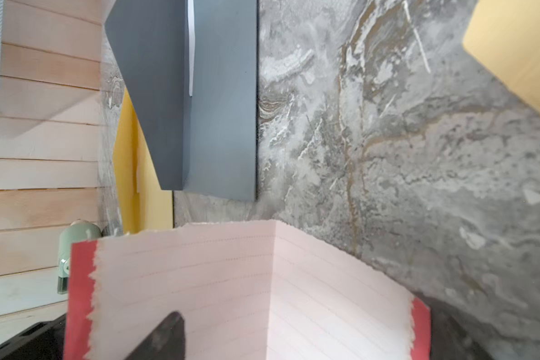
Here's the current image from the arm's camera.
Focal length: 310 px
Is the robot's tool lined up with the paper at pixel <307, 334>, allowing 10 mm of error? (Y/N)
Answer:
N
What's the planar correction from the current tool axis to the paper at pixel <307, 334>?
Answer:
Shift 0.002 m to the left and 0.023 m down.
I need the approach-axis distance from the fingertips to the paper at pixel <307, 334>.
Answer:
0.014 m ahead.
